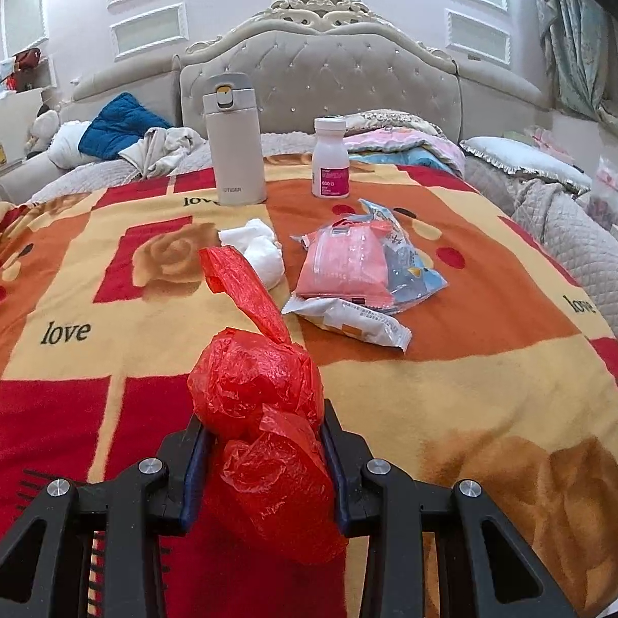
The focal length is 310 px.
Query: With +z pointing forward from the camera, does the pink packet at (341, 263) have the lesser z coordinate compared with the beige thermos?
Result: yes
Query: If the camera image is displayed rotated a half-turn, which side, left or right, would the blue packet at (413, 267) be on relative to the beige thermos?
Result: left
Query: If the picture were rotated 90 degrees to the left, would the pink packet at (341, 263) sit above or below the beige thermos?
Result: above
